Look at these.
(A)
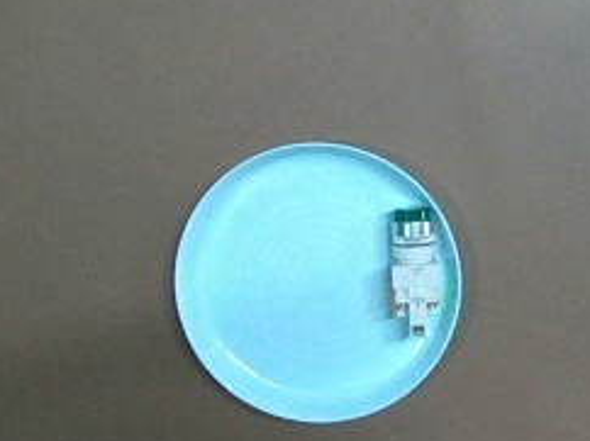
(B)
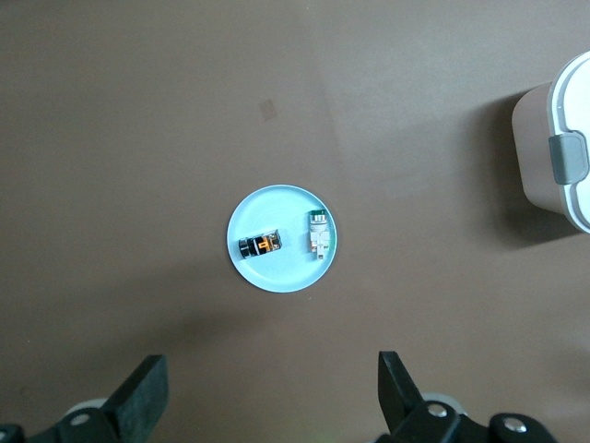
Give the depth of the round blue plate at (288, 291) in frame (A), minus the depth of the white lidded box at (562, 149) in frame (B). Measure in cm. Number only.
18.1

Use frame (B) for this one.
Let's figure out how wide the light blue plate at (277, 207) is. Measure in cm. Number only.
18.6

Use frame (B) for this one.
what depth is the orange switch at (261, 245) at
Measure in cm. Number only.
59.7

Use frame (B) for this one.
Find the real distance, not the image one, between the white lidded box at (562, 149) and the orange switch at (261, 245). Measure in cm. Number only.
44.0

